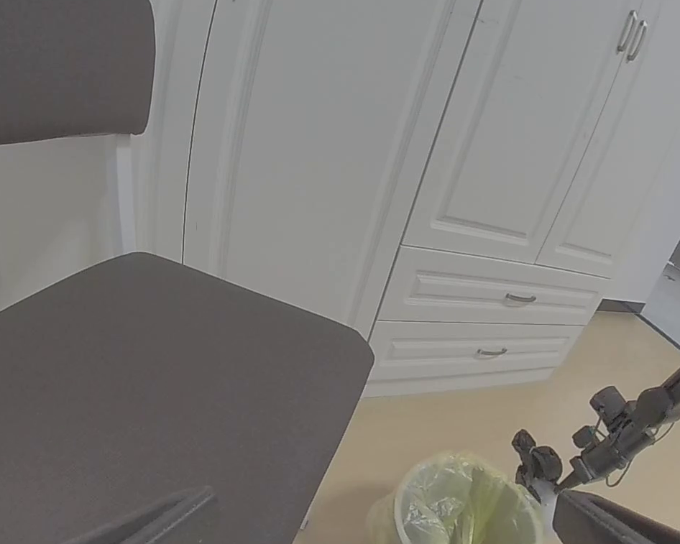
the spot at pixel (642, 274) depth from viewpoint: 1.998 m
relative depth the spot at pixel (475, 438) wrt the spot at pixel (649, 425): 0.503 m
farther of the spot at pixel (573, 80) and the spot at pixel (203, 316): The spot at pixel (573, 80)
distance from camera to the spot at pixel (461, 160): 0.680 m
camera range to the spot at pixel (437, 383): 0.997 m
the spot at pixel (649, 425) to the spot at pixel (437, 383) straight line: 0.638 m
